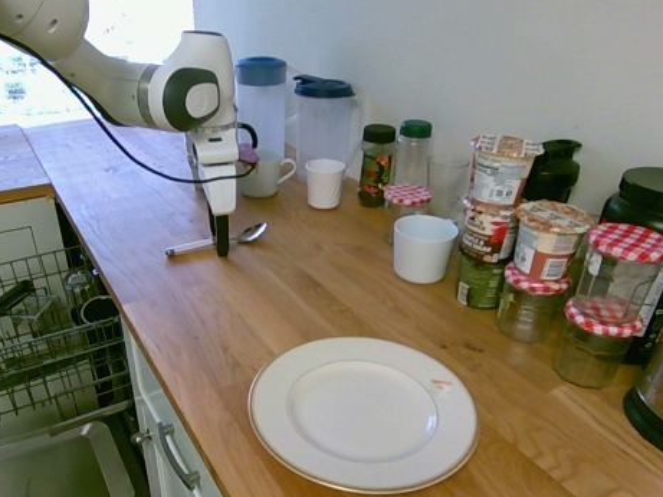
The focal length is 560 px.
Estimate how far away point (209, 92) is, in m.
0.80
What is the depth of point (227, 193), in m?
0.87
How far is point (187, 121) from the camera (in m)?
0.79
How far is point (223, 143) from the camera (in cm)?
86.0
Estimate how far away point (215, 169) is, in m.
0.86
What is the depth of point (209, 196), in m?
0.86
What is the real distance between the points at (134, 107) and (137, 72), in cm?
4.6
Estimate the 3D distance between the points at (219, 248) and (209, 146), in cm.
18.1
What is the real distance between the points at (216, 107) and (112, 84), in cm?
14.9
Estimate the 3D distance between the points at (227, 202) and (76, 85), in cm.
26.4
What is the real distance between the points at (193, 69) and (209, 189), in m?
0.17
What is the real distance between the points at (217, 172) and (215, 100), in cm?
10.2
